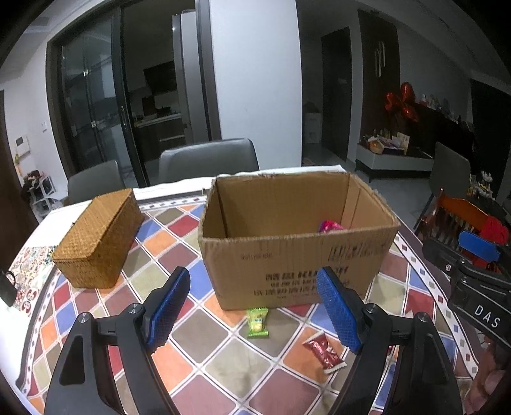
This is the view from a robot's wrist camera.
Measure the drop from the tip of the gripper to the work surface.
6.8 inches

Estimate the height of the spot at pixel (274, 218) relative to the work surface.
2.6 inches

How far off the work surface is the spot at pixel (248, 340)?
0.0 inches

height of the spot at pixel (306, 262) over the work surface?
4.4 inches

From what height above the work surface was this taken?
10.9 inches

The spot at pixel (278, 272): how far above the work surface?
3.9 inches

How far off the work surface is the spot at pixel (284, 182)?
5.4 inches

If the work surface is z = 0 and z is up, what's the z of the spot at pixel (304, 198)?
4.1 inches

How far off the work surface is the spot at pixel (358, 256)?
4.4 inches

